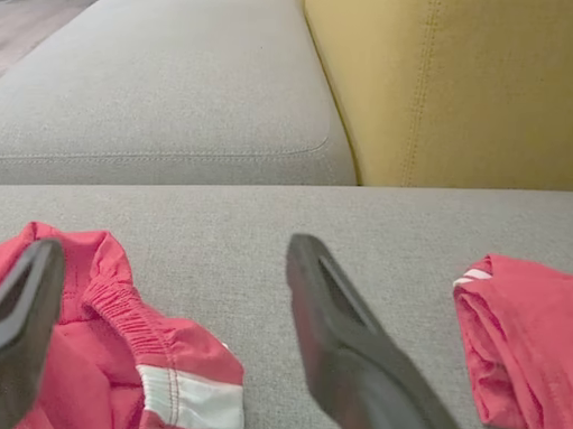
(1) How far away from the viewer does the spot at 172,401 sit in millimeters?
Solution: Estimated at 215 mm.
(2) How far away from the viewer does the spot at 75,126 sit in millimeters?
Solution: Estimated at 645 mm.
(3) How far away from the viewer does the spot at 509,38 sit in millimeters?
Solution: Estimated at 526 mm.
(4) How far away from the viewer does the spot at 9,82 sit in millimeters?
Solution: Estimated at 772 mm.
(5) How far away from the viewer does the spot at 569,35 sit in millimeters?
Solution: Estimated at 524 mm.
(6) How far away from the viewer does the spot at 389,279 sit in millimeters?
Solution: Estimated at 362 mm.
